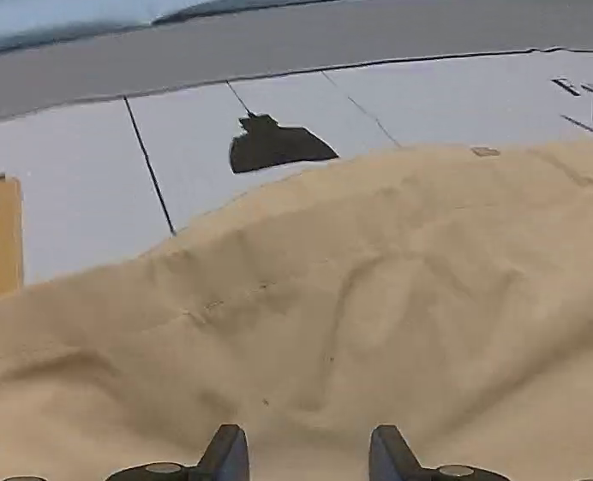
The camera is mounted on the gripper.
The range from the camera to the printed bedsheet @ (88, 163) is 304 mm.
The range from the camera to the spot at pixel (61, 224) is 263 mm.
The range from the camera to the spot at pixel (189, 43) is 440 mm.
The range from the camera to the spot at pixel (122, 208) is 273 mm.
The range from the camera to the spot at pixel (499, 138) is 337 mm.
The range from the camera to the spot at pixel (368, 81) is 390 mm.
